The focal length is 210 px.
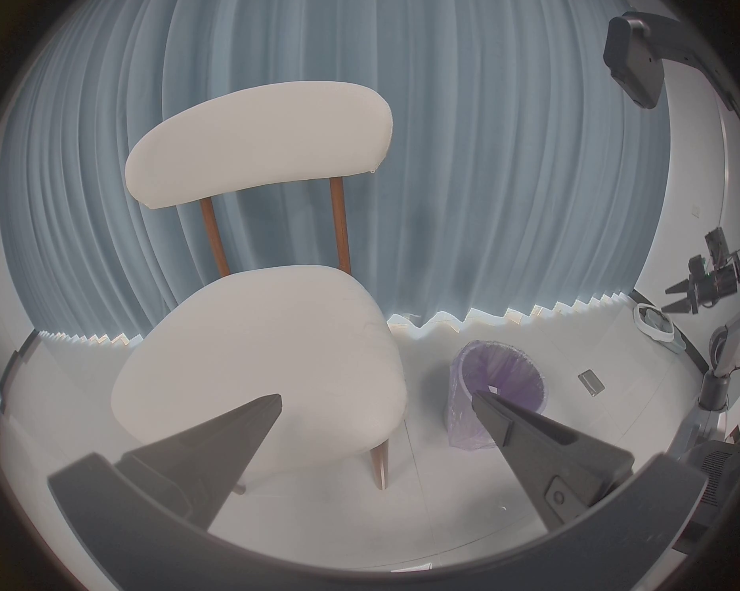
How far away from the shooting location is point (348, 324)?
0.270 m

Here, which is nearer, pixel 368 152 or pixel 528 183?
pixel 368 152

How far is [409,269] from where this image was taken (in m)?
0.771

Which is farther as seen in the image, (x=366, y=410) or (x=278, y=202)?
(x=278, y=202)

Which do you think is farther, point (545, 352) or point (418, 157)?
point (545, 352)

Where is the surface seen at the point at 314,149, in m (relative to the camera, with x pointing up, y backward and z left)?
(0.251, -0.299, 0.097)

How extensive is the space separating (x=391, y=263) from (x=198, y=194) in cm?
60.1

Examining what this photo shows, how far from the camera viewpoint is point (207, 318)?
0.289m

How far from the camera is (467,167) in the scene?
23.08 inches

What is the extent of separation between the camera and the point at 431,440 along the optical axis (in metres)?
0.503

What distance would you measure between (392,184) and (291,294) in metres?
0.453

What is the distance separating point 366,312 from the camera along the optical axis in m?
0.297

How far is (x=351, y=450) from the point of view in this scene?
0.540 feet

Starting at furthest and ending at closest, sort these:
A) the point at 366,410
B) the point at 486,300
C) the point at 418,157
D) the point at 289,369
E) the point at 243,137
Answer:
the point at 486,300 → the point at 418,157 → the point at 243,137 → the point at 289,369 → the point at 366,410

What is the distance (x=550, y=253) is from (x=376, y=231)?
79.4 cm

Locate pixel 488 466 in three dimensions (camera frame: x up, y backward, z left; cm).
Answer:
(-47.7, -41.2, -32.7)

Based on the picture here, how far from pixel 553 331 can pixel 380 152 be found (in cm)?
115.5

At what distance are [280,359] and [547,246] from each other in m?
1.062

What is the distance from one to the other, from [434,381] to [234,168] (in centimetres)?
82.0

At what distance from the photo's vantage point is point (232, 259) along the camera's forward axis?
1.897 ft

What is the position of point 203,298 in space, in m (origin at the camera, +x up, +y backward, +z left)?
(-0.006, -0.328, 0.321)

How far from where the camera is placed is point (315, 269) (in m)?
0.413

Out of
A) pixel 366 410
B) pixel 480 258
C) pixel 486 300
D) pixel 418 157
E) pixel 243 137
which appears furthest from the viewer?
pixel 486 300
